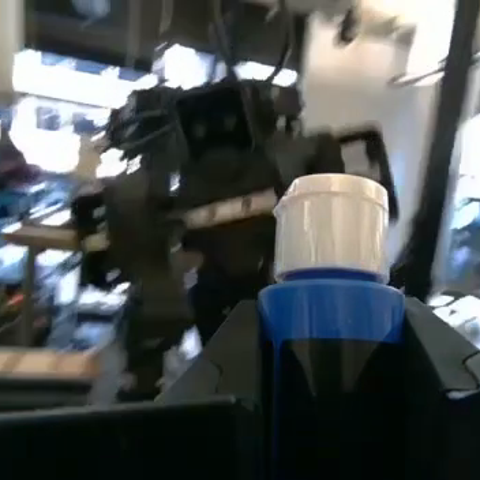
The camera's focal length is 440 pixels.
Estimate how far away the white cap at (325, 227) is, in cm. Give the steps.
Actual span ≈ 2.4 cm
Edge pixels: (277, 227), (386, 227)
Span in the image = 386 − 277 = 109 px
Depth = focal length × actual span / span in the image = 440 × 2.4 / 109 = 9.7 cm
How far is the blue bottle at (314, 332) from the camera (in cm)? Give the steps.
Actual span ≈ 2.7 cm
Edge pixels: (265, 332), (401, 332)
Span in the image = 401 − 265 = 136 px
Depth = focal length × actual span / span in the image = 440 × 2.7 / 136 = 8.7 cm
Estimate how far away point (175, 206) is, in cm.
25.7
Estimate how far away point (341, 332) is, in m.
0.09
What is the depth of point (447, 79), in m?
0.60
